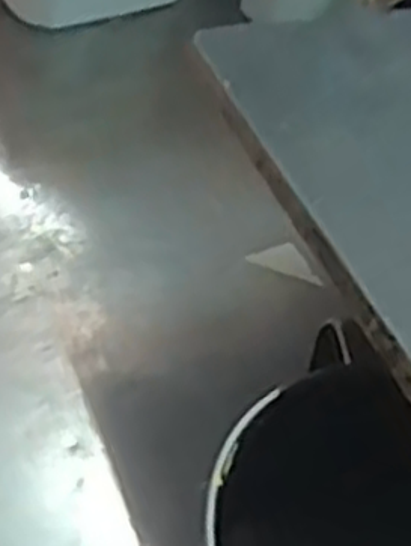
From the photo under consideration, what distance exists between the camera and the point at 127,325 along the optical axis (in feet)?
1.48

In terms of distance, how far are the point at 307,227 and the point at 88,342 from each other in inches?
5.45

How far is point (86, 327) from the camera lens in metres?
0.44

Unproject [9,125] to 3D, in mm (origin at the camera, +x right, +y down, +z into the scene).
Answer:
(-104, -78, 542)

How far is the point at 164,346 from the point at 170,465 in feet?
0.18

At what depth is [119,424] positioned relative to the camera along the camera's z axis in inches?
16.66

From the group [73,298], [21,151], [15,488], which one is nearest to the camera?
[15,488]

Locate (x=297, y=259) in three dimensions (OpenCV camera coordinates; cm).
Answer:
(4.3, -0.7, 49.3)

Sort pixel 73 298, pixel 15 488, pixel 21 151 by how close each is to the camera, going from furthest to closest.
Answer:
pixel 21 151 → pixel 73 298 → pixel 15 488

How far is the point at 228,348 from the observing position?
1.471 ft

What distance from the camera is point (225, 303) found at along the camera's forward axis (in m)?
0.47

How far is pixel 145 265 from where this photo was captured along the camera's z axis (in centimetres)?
47.8

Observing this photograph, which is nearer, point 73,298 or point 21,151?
point 73,298

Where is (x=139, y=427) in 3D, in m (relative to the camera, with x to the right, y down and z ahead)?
(-0.027, 0.063, 0.424)

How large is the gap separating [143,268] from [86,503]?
0.12 meters

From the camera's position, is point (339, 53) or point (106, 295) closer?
point (339, 53)

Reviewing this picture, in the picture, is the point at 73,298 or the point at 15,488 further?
the point at 73,298

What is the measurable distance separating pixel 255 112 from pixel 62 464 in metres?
0.15

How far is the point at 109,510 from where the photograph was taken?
39.4 centimetres

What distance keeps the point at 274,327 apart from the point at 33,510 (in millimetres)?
136

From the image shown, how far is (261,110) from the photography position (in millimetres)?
373

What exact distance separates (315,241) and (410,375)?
57 mm

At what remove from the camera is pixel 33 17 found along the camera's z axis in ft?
1.89
